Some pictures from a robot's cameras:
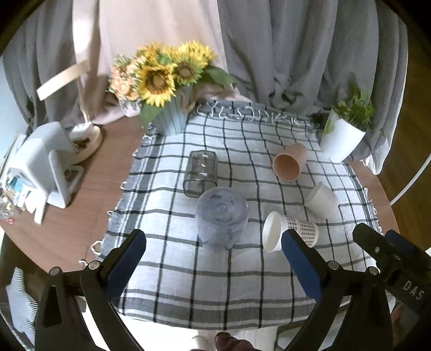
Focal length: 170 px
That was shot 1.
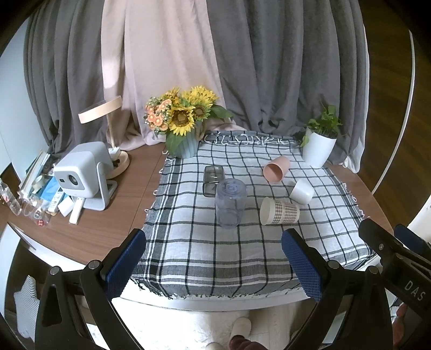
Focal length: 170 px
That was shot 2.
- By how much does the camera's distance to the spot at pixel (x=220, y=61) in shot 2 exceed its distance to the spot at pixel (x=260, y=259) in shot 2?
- 21.2 cm
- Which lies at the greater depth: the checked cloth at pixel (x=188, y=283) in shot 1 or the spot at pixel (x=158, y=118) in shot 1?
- the spot at pixel (x=158, y=118) in shot 1
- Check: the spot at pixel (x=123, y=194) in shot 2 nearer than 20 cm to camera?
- nope
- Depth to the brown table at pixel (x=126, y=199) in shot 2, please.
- 48.6 cm
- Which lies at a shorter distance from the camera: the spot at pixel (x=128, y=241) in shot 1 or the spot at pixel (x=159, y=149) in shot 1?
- the spot at pixel (x=128, y=241) in shot 1
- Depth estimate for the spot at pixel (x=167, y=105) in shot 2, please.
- 44.7 cm
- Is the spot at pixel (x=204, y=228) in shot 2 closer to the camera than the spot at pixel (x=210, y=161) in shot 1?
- nope
